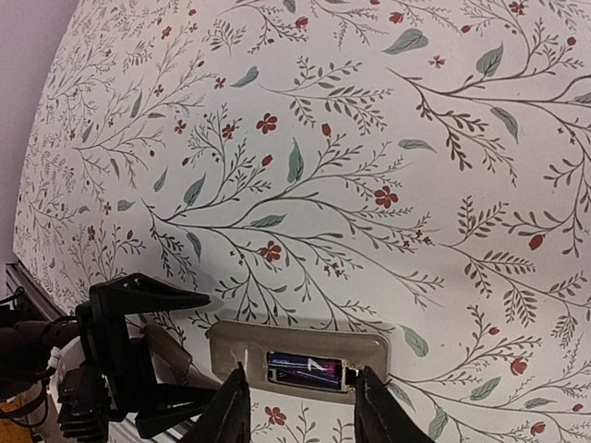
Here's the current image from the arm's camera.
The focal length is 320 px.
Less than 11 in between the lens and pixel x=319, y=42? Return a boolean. True
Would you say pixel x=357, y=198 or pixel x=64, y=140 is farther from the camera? pixel x=64, y=140
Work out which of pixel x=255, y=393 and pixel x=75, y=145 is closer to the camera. pixel x=255, y=393
